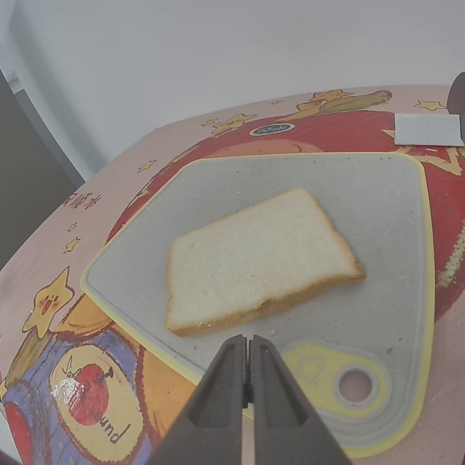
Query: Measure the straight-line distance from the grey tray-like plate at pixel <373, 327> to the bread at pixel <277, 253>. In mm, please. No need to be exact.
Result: ~56 millimeters
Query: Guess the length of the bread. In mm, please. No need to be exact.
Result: ~94 millimeters
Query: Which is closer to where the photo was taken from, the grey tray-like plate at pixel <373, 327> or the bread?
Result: the grey tray-like plate
